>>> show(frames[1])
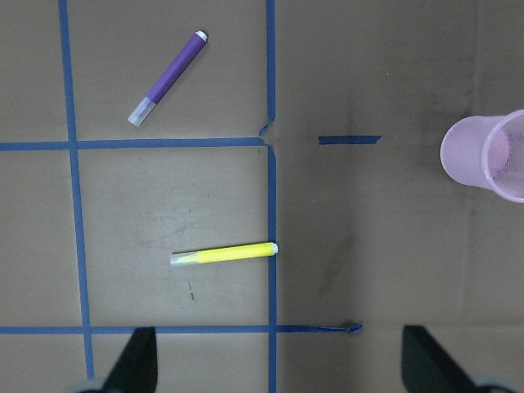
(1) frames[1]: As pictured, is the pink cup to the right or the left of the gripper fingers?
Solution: right
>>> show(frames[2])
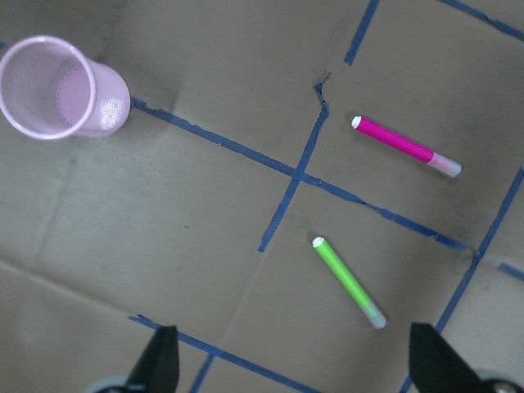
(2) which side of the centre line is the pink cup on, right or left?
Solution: left
